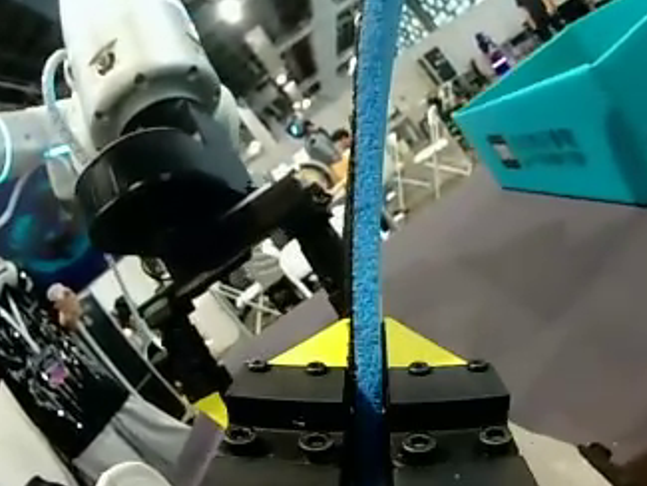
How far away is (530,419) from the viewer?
23.0 centimetres

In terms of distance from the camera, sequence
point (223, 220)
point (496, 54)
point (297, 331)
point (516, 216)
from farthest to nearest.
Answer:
point (496, 54) > point (297, 331) > point (516, 216) > point (223, 220)

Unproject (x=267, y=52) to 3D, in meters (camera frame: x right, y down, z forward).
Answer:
(-1.097, -3.458, 7.138)

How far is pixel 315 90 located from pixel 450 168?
4131 millimetres

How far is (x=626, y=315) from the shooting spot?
0.23 m

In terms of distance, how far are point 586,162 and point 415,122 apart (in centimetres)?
650.5

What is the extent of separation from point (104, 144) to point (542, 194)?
493 mm

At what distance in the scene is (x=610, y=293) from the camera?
0.851ft

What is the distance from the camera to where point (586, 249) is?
32.6 cm

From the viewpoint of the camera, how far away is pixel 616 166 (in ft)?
0.99

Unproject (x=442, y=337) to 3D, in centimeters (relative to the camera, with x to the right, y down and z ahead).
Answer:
(11.5, 9.6, 39.7)

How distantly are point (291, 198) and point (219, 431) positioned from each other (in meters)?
0.49

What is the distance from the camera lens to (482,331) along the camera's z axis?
1.166 feet

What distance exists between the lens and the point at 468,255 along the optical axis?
514 millimetres

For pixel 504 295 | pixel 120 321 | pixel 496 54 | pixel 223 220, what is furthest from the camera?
pixel 496 54

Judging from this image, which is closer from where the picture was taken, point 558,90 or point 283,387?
point 283,387

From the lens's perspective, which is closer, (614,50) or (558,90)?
(614,50)

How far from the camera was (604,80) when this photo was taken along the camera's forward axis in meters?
0.25

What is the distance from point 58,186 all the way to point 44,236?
1354mm

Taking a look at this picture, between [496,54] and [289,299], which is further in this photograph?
[496,54]

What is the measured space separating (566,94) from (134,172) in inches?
13.18

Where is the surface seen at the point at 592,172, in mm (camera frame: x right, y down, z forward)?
(262, -61, 346)

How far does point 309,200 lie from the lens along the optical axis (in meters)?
0.21
